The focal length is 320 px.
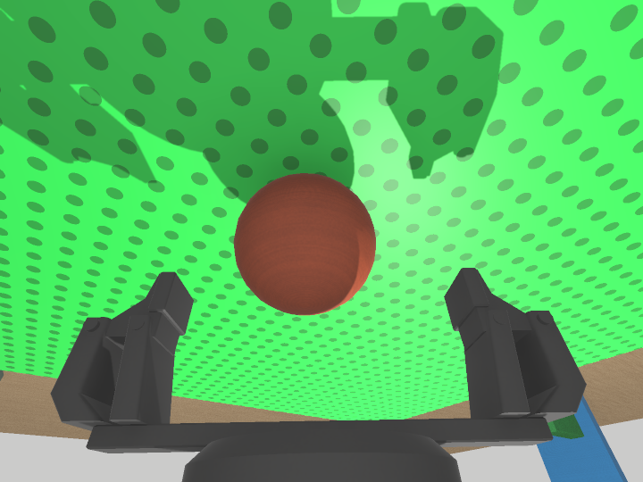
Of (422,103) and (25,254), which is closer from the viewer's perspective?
(422,103)

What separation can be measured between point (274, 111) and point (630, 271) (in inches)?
9.25

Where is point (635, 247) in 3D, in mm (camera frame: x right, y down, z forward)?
(178, 4, 184)

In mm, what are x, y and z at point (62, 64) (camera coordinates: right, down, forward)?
(-85, -58, 106)

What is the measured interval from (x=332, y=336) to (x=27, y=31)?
237mm

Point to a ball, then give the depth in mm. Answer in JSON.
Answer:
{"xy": [304, 244], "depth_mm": 104}

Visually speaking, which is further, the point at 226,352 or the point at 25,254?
the point at 226,352

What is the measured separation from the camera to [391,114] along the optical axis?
0.121 metres

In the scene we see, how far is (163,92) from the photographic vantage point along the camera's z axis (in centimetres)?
11.4

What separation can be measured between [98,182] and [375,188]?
0.123 meters

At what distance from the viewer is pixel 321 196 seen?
0.362 ft

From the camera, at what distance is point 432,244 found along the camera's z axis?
178 mm

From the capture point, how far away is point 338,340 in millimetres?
269

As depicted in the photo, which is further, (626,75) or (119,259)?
(119,259)

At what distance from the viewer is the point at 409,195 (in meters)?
0.151

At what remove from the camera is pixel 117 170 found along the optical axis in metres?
0.138

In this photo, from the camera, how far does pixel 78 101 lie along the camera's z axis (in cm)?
11.5

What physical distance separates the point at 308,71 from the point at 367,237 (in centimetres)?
6.0
